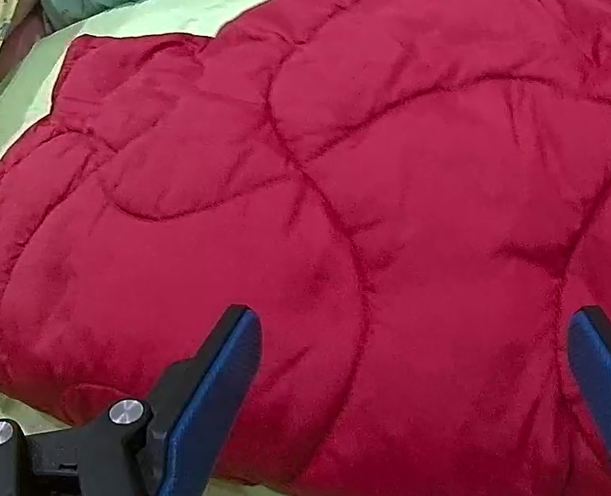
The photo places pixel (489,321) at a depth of 14.0 centimeters.
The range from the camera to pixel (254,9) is 30.5 centimeters.
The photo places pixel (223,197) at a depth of 20.3 centimeters.
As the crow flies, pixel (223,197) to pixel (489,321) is 11.7 centimeters.
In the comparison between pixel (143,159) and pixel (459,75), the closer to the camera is pixel (459,75).
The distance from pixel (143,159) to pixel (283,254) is 11.4 centimeters.
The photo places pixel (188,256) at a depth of 18.9 centimeters.
